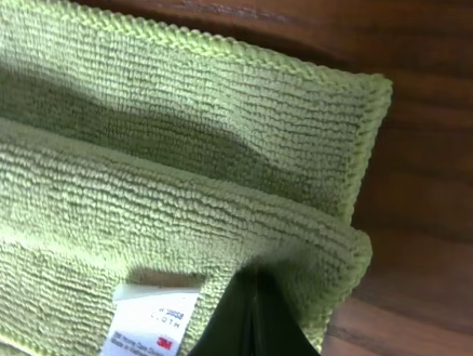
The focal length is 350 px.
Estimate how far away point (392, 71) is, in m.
0.08
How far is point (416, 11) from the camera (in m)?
0.07
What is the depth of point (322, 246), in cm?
8.1
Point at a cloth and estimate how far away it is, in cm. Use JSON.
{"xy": [132, 146], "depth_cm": 9.6}
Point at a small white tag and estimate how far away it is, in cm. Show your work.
Pixel: (153, 313)
Edge pixels: (113, 318), (182, 336)
Span in the image = sqrt((182 - 113)^2 + (336 - 318)^2) = 71 px
Real span ≈ 2.3 cm
Distance = focal length * real span / span in the image = 350 * 2.3 / 71 = 11.3 cm
